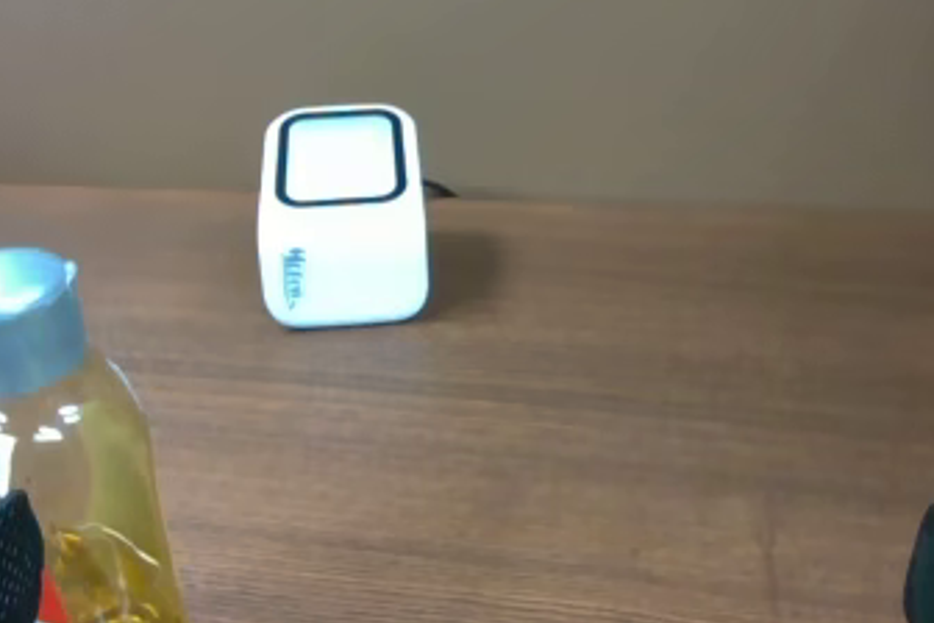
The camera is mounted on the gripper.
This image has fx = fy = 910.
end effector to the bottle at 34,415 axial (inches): 3.8
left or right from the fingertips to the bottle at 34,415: left
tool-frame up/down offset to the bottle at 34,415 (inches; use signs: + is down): 2.2
